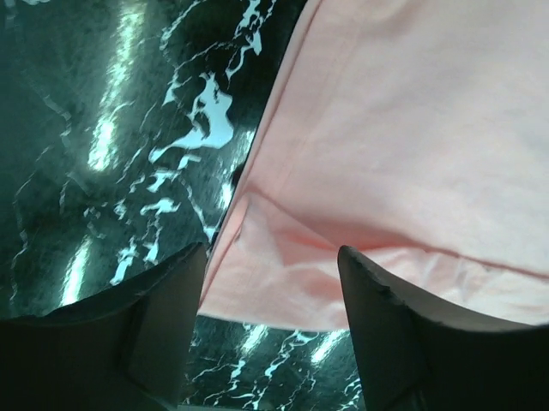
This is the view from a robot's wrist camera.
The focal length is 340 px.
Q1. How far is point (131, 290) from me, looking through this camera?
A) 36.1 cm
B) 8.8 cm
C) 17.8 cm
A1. B

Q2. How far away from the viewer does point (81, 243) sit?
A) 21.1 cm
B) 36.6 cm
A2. A

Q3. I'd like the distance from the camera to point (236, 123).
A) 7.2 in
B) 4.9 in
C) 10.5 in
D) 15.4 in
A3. A

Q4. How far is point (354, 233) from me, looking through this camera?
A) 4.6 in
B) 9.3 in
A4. B

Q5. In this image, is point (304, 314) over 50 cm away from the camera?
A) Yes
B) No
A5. B

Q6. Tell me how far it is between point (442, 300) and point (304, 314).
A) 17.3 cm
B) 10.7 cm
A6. A

